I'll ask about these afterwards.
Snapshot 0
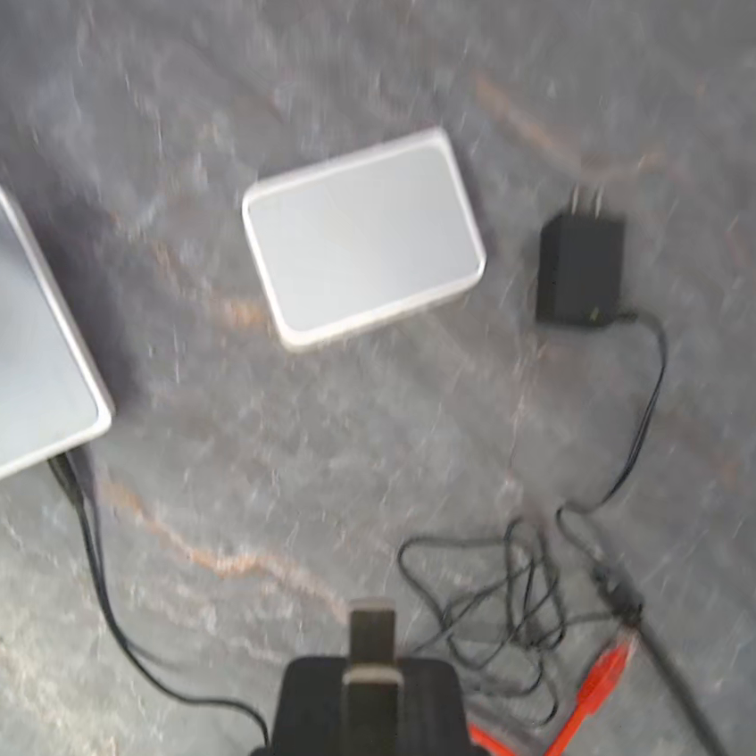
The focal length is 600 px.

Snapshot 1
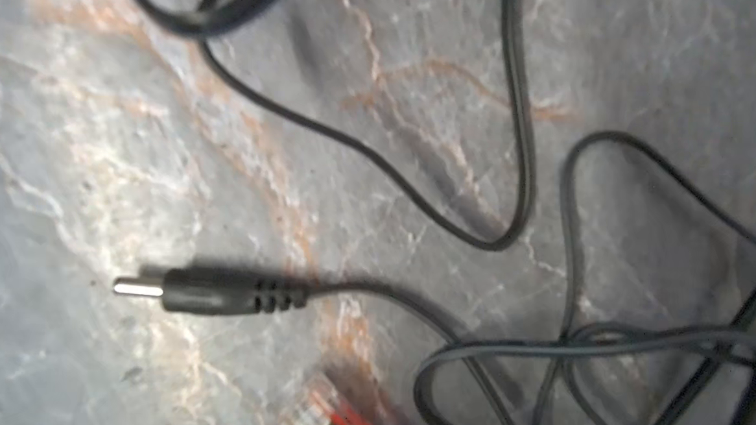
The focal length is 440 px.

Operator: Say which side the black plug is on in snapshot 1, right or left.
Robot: Left.
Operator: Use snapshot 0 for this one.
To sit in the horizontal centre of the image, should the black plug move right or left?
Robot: Left.
